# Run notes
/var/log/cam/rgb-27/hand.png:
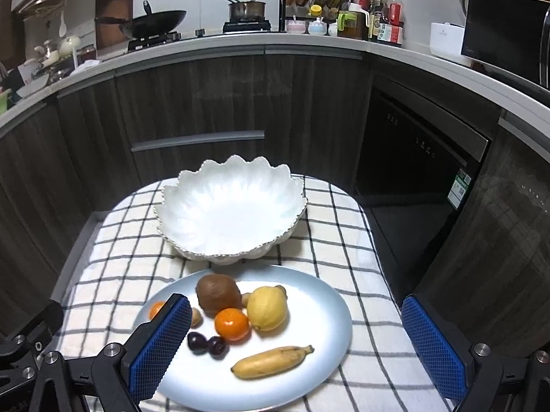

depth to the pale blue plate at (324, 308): 13.9 inches
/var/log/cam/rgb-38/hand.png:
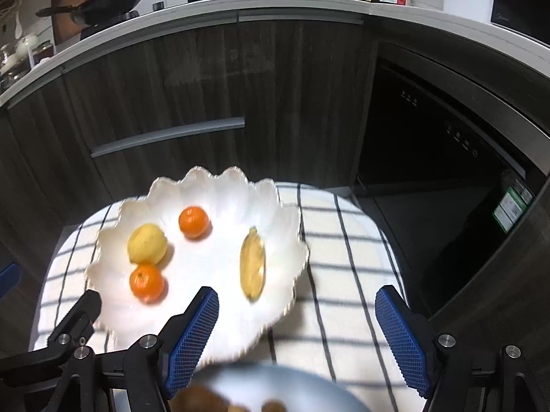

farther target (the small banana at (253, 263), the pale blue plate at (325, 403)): the small banana
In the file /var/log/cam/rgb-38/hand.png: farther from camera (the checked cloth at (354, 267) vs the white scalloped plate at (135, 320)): the checked cloth
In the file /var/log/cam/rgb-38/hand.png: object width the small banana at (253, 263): 1.2 inches
